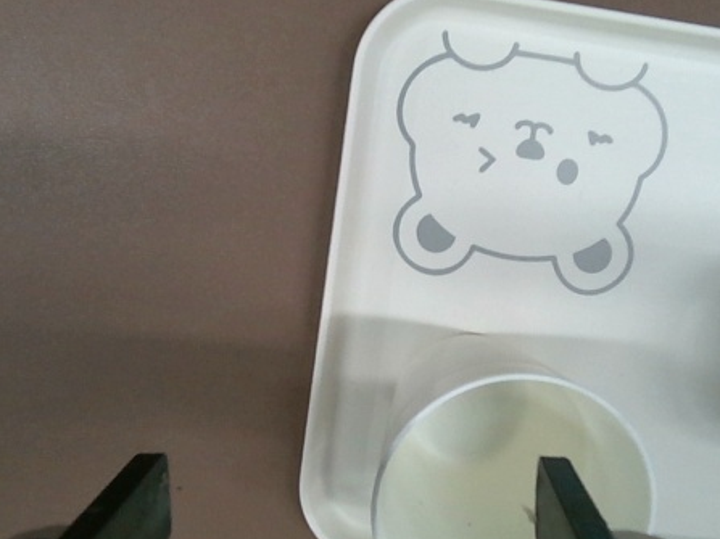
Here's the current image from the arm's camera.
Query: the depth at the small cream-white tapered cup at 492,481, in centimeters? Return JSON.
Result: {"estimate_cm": 24.4}
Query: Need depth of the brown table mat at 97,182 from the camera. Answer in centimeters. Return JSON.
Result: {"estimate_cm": 24.0}
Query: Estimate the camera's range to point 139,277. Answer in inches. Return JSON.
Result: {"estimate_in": 9.6}
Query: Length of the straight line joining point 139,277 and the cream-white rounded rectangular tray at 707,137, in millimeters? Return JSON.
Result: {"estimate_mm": 225}
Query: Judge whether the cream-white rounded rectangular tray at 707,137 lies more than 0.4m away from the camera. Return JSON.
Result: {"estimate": false}
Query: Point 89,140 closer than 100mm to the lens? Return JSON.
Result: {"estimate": false}
